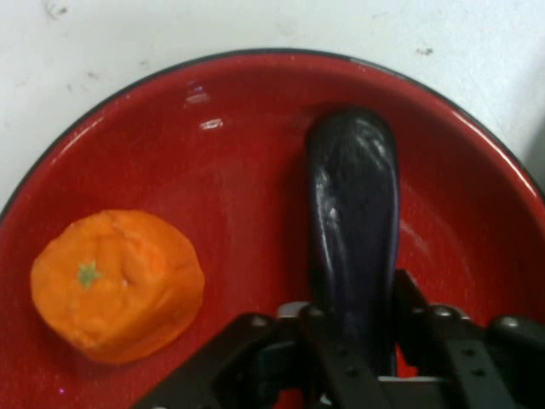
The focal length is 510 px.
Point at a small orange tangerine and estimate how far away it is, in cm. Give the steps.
Pixel: (117, 285)
Edge pixels: (58, 335), (181, 232)
Apparent size = √((181 - 58)² + (335 - 232)²) = 160 px
Physical size ≈ 6.3 cm
Distance = focal length · physical size / apparent size = 510 · 6.3 / 160 = 20.1 cm
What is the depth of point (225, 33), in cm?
24.8
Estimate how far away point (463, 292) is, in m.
0.221
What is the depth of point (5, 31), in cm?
25.6
